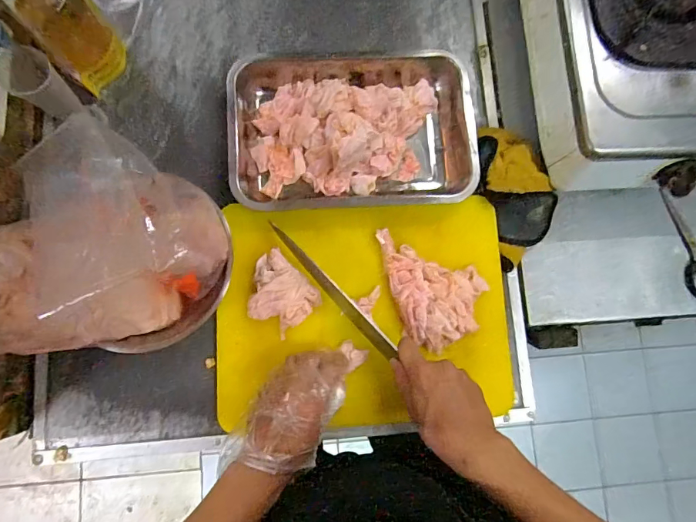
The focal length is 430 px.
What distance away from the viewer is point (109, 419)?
1.674 feet

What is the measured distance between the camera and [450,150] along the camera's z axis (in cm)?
57.0

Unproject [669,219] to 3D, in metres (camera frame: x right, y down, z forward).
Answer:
(0.441, -0.057, 0.596)

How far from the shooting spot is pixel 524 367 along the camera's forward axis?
547 millimetres

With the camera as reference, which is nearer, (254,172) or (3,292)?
(3,292)

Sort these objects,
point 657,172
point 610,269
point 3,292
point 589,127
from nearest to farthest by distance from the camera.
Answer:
point 3,292
point 589,127
point 657,172
point 610,269

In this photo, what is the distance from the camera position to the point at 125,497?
1.226 m

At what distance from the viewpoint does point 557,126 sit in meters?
0.526

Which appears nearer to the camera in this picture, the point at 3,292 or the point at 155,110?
the point at 3,292

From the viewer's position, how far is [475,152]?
0.538m

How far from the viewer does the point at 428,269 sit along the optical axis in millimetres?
532

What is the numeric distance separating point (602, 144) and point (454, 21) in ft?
0.938

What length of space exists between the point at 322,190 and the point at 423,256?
0.518 feet

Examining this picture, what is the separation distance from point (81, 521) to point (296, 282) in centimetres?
120.8

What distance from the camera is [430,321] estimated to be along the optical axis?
0.511m

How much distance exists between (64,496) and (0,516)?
0.855 ft

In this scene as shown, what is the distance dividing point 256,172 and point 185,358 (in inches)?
9.80

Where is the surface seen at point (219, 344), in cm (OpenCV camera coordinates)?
(-15.4, 10.0, 51.6)

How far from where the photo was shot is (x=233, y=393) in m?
0.512

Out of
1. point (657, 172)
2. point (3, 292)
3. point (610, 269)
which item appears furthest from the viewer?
point (610, 269)

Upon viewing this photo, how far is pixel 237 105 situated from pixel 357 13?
0.733ft

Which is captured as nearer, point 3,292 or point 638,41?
point 3,292

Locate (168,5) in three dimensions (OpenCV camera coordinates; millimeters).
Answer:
(-249, -356, 594)
